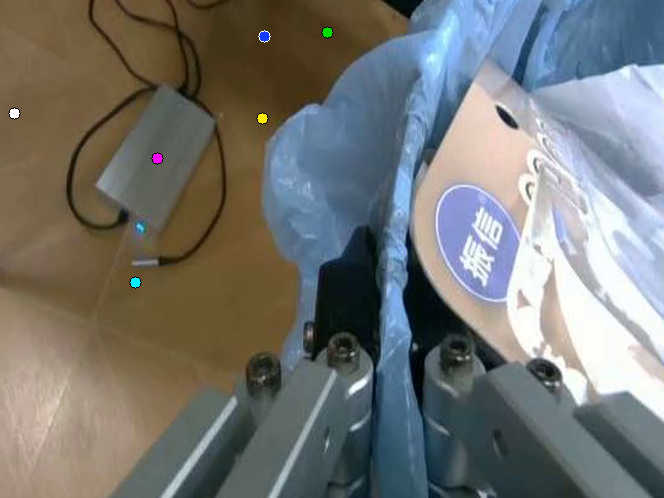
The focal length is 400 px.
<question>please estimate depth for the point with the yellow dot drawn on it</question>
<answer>roughly 106.0 centimeters</answer>
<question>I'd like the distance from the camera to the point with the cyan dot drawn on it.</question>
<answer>roughly 81.9 centimeters</answer>
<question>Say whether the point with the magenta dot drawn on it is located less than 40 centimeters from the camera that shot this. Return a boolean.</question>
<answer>false</answer>
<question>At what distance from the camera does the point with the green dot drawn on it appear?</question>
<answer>roughly 125.2 centimeters</answer>
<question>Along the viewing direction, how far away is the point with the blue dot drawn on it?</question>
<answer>roughly 114.9 centimeters</answer>
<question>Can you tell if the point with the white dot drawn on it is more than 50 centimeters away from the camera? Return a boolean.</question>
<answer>true</answer>
